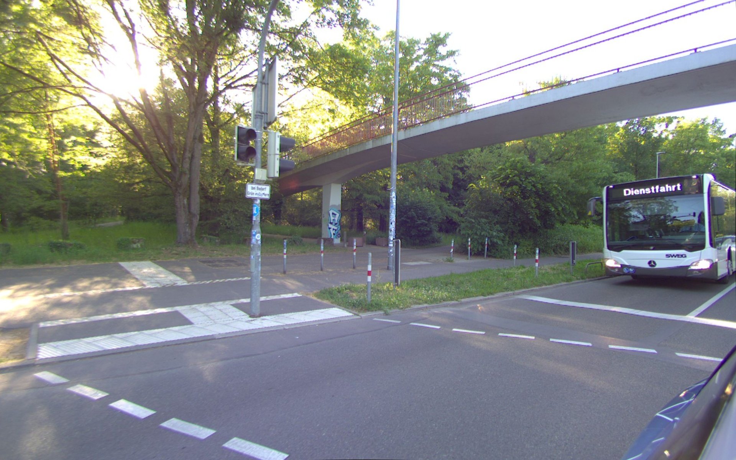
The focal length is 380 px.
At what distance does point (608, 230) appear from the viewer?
11.3m

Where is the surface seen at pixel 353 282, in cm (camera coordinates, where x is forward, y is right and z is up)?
(961, -24, -138)

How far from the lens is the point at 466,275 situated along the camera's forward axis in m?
11.3

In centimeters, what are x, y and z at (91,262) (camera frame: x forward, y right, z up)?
(1182, -842, -109)

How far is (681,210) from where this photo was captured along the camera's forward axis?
10.3 m

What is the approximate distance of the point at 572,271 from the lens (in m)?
12.3

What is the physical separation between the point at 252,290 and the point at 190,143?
912 centimetres

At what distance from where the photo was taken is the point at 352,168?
2236 cm

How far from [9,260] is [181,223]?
5558 millimetres

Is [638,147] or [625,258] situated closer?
[625,258]

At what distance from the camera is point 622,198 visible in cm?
1119

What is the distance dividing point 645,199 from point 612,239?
1.37 metres

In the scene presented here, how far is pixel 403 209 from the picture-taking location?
76.3ft

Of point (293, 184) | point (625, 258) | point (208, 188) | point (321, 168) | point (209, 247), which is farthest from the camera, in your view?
point (293, 184)

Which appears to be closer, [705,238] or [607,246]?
[705,238]

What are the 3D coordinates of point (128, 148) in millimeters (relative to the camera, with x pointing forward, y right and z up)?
(16933, -10455, 3278)

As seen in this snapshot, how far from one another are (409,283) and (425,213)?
14.1 meters

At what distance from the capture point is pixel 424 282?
986cm

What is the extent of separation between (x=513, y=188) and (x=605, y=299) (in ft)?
37.1

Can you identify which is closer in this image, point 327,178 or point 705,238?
point 705,238

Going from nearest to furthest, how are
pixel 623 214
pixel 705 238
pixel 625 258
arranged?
pixel 705 238
pixel 625 258
pixel 623 214

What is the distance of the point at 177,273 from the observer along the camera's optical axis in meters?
10.1

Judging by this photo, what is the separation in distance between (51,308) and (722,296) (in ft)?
44.1
